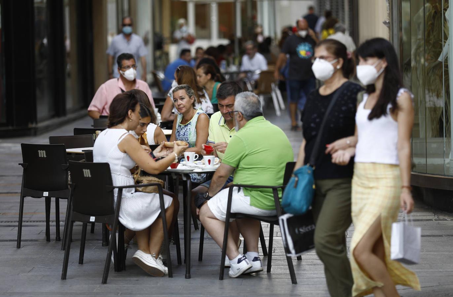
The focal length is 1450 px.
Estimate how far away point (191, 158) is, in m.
10.523
